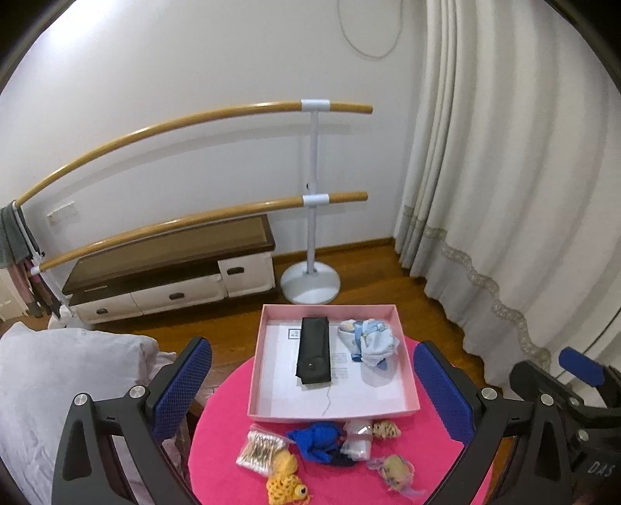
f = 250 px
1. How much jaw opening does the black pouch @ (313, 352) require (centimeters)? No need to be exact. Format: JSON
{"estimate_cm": 6}
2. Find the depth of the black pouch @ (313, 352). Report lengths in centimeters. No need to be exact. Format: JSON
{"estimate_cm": 45}
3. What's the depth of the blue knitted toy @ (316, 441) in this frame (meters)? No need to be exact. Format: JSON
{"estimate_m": 0.32}
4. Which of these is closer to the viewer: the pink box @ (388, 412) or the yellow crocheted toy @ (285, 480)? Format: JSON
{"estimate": "yellow crocheted toy"}
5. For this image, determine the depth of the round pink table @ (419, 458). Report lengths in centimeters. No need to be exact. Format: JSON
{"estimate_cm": 31}
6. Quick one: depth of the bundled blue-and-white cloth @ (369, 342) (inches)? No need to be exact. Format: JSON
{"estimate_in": 17}
